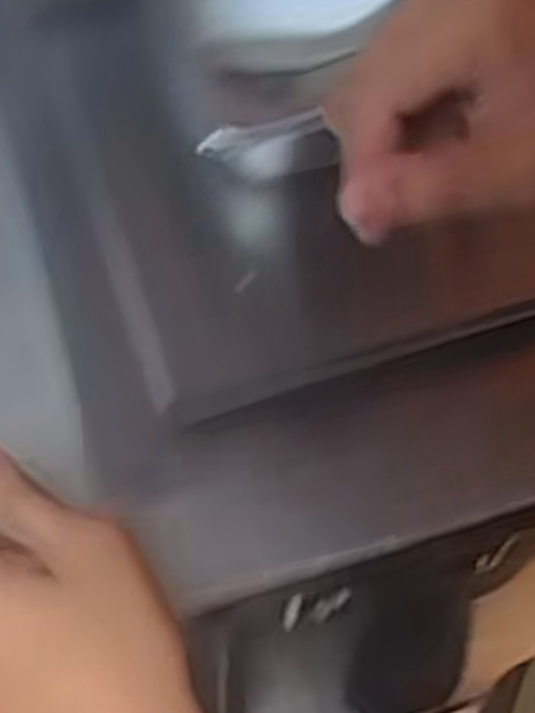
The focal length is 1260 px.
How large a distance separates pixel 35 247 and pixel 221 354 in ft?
0.449

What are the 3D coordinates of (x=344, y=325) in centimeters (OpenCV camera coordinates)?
(3.6, -1.5, 59.9)

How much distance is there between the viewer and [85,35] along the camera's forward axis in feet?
2.167

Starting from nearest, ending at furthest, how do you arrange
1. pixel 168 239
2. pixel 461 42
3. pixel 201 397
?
1. pixel 461 42
2. pixel 201 397
3. pixel 168 239

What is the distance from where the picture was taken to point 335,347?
59.2 cm

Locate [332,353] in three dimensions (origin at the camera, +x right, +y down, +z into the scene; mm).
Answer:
(30, -2, 590)

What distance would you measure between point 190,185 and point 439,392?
166mm

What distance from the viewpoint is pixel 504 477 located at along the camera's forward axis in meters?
0.596

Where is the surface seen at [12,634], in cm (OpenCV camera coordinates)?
(-8.3, 9.1, 41.2)

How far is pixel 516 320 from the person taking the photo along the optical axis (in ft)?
1.988

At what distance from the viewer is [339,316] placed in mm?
601

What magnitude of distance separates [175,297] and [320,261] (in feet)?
0.240

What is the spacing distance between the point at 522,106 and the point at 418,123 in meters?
0.032

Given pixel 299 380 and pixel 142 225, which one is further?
pixel 142 225

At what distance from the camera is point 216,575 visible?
0.565 meters

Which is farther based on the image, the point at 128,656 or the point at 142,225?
the point at 142,225

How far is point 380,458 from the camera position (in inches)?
23.36

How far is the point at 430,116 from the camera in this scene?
395 mm

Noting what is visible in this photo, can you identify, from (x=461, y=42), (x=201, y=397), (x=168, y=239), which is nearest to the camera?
(x=461, y=42)

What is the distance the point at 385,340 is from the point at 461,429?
0.054 meters

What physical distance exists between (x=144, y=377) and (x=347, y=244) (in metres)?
0.120

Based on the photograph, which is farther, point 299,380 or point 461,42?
point 299,380

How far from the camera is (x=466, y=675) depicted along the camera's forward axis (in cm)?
135.6
